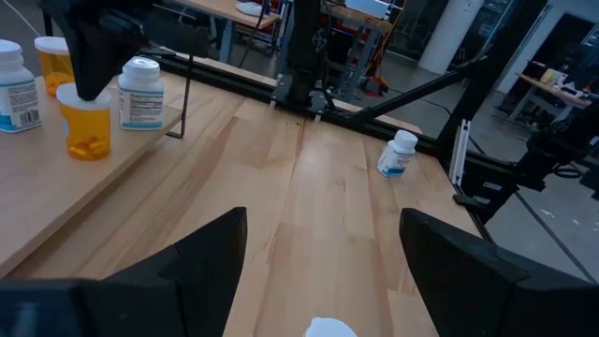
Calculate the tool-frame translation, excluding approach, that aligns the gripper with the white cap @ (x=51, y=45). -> Left 0.319 m; up 0.075 m
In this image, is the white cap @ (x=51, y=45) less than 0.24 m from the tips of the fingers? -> No
